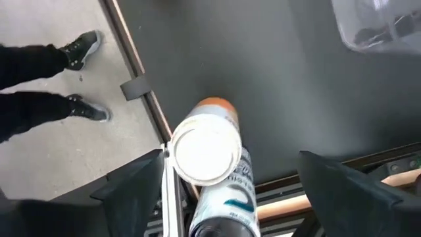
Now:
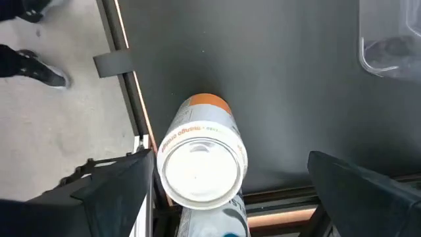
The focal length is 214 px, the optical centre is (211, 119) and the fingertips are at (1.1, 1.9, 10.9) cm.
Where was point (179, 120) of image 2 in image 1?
[185, 119]
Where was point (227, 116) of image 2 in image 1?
[225, 110]
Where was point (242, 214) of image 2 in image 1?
[246, 188]
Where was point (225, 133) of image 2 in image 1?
[218, 122]
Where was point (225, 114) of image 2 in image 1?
[221, 108]
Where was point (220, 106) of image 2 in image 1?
[220, 105]
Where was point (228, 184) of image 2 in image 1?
[226, 164]
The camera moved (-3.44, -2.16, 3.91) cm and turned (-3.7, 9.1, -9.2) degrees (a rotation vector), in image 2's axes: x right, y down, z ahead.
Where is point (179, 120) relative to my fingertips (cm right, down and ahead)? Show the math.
Match in image 1: (185, 119)
Lens distortion: small
Without the rotation = (185, 119) rotated by (3.7, -9.1, 9.2) degrees = (151, 98)
Parallax in x = 151 − 179 = -28 px
Pixels from centre = 151 − 211 = -60 px
Depth = (focal length × move right − pixels from centre × move ahead) / parallax = (214 × (-3.44) − (-60) × 3.91) / (-28) = (-736.16 − (-234.6)) / (-28) = -501.56 / (-28) = 17.9 cm
Right of the camera = (x − centre x) × depth / focal length = (179 − 211) × 17.9 / 214 = -2.7 cm
Down from the camera = (y − centre y) × depth / focal length = (120 − 119) × 17.9 / 214 = 0.1 cm
Offset = (right, down, depth) − fingertips = (-2.7, 0.1, 17.9) − (1.1, 1.9, 10.9) = (-3.8, -1.8, 7.0) cm
Would closing now pinch that exact spot? no
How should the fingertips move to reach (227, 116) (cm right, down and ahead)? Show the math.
Match in image 1: (225, 110)
Lens distortion: small
Without the rotation = (225, 110) rotated by (3.7, -9.1, 9.2) degrees = (193, 96)
Parallax in x = 193 − 227 = -34 px
Pixels from centre = 193 − 211 = -18 px
Depth = (focal length × move right − pixels from centre × move ahead) / parallax = (214 × (-3.44) − (-18) × 3.91) / (-34) = (-736.16 − (-70.38)) / (-34) = -665.78 / (-34) = 19.6 cm
Right of the camera = (x − centre x) × depth / focal length = (227 − 211) × 19.6 / 214 = 1.5 cm
Down from the camera = (y − centre y) × depth / focal length = (116 − 119) × 19.6 / 214 = -0.3 cm
Offset = (right, down, depth) − fingertips = (1.5, -0.3, 19.6) − (1.1, 1.9, 10.9) = (0.4, -2.2, 8.7) cm
Would closing now pinch that exact spot? no
